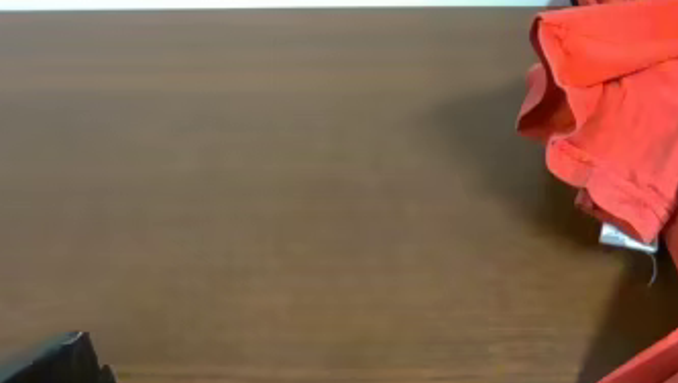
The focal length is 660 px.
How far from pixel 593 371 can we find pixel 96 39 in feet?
1.512

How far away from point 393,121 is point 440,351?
0.635 ft

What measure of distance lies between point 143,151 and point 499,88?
0.246 m

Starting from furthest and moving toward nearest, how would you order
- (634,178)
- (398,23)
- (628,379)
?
(398,23), (634,178), (628,379)

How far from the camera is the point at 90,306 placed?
0.326 m

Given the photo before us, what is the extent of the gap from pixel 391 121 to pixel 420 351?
193 mm

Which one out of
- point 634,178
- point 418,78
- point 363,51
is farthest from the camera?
point 363,51

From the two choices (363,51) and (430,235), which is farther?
(363,51)

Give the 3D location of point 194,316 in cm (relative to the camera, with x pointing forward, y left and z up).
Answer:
(31.5, 6.6, -5.8)

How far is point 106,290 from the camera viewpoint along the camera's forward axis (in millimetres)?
332

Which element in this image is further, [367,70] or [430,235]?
[367,70]

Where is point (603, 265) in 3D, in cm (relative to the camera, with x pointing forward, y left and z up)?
(32.5, -13.6, -3.8)

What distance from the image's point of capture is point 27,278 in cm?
34.4

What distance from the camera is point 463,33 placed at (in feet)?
1.788

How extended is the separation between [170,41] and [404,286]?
0.328 metres

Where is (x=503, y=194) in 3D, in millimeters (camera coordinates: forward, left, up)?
(375, -96, -2)

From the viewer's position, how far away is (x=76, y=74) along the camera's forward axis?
0.512m

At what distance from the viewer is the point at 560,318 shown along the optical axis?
0.983ft

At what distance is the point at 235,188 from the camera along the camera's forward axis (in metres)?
0.393

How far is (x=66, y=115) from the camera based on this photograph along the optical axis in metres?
0.467

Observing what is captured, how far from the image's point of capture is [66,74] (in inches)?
20.18

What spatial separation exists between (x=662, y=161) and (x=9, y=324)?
30.8cm

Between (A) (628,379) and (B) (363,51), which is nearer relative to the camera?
(A) (628,379)
